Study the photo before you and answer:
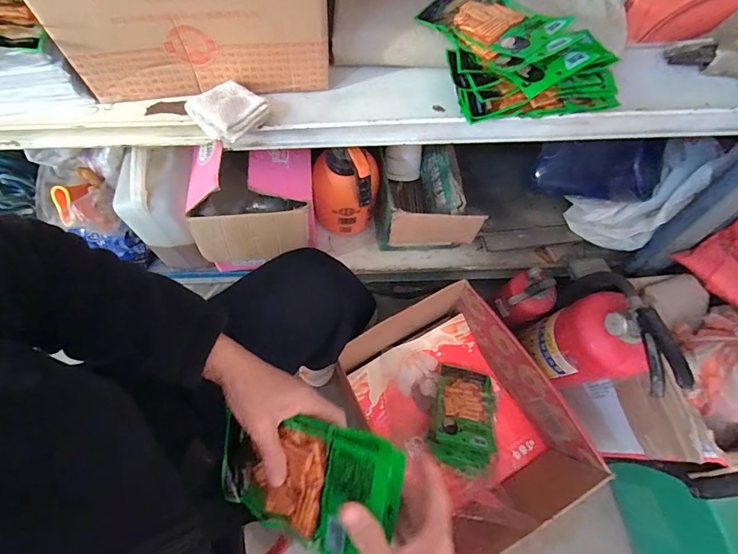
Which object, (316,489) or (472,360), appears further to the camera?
(472,360)

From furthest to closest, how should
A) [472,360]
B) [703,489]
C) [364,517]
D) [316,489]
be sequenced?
[472,360], [703,489], [316,489], [364,517]

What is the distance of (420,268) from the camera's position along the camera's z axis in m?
0.859

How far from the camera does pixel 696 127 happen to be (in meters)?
0.574

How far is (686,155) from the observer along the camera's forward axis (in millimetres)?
719

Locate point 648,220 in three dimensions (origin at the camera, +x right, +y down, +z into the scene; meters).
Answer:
(0.490, -0.103, 0.753)

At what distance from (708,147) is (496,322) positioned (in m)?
0.446

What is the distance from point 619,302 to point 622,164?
252 millimetres

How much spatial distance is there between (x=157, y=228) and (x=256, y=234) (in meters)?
0.192

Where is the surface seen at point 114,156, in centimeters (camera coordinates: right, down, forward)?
(-44.7, -21.1, 64.4)

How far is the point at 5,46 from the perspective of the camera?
42.1 centimetres

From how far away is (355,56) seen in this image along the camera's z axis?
55.4 centimetres

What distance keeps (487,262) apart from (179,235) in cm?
62.4

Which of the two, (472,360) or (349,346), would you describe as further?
(472,360)

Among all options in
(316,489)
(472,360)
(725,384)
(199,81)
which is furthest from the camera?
(472,360)

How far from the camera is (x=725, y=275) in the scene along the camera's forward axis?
69.4cm

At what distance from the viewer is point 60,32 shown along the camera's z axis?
0.429m

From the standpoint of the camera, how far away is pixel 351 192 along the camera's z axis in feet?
2.400

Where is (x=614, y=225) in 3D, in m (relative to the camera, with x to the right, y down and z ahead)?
(0.445, -0.097, 0.773)

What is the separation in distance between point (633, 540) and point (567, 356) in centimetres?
41.8

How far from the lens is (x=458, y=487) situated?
2.506ft

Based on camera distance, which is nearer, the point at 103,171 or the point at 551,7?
the point at 551,7

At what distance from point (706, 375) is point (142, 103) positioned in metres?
0.902
